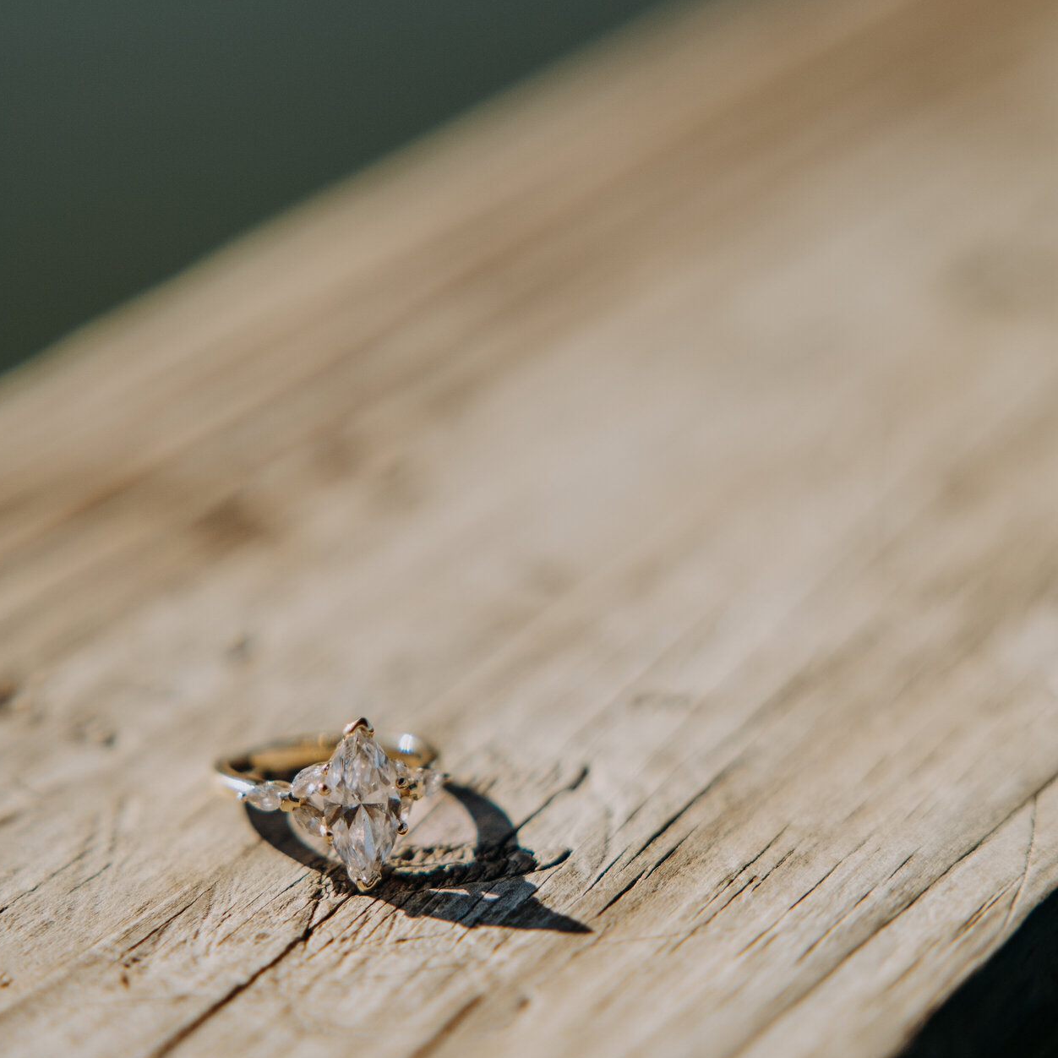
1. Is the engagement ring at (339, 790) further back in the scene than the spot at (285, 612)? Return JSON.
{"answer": false}
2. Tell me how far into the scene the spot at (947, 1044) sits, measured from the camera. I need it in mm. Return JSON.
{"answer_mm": 131}
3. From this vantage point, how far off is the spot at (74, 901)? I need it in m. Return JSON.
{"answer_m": 0.155}
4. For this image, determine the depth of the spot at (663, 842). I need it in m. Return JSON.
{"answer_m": 0.158}
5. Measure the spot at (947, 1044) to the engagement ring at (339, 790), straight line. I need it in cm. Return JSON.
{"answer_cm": 5.3}
